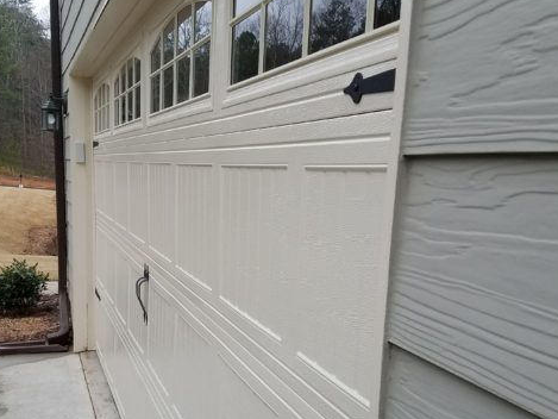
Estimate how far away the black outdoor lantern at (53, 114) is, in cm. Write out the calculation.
Edge pixels: (50, 96), (54, 132)
True size ≈ 41.1 cm
Apparent size = √((54 − 50)² + (132 − 96)²) = 36 px
Focal length ≈ 590 px
Distance = focal length × true size ÷ apparent size = 590 × 41.1 ÷ 36 = 673.6 cm
